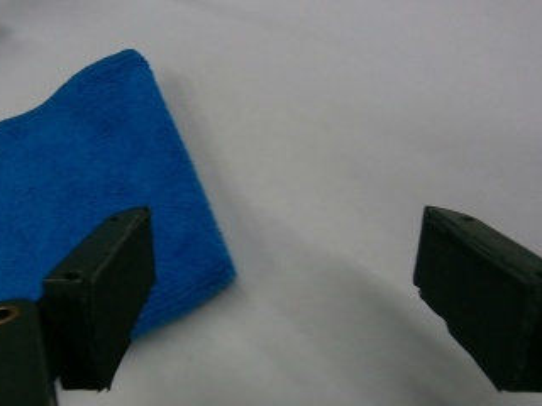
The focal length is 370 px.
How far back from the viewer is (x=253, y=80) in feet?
0.679

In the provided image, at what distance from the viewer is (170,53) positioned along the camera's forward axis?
0.238m

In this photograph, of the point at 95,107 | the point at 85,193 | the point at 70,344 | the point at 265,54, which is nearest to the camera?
the point at 70,344

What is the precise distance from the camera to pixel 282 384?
4.68 inches

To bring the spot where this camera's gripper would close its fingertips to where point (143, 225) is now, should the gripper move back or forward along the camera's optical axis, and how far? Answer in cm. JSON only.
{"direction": "back", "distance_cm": 2.5}

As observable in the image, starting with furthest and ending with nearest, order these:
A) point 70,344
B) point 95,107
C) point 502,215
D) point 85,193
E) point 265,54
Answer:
point 265,54 > point 95,107 > point 85,193 > point 502,215 > point 70,344

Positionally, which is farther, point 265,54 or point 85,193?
point 265,54

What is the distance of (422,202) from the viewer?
5.78 inches

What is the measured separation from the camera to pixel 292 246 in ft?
0.479

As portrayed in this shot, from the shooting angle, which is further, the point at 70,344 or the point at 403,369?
the point at 403,369

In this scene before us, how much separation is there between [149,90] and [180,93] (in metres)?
0.027

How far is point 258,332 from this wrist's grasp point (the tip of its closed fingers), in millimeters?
43

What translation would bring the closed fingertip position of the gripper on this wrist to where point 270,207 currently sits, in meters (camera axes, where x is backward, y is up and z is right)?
(-0.045, 0.005, -0.003)

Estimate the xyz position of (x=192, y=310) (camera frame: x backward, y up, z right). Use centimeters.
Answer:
(-13.8, -4.1, -3.0)

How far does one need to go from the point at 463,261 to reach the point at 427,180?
7.9cm

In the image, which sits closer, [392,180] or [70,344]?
[70,344]

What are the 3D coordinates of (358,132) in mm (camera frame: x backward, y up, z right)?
(-172, 32, 40)

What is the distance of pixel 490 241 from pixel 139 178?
13.6cm

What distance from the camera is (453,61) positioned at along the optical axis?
0.187m

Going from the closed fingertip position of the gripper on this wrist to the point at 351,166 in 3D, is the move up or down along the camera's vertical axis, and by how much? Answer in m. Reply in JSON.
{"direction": "up", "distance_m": 0.022}

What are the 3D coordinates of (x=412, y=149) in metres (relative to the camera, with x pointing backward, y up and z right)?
(-0.162, 0.023, 0.061)

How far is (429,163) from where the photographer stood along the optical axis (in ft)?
0.512

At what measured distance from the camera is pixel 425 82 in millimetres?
182

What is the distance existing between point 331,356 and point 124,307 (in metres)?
0.074

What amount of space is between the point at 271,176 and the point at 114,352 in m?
0.110

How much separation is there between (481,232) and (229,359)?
89 millimetres

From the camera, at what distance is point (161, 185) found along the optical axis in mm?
158
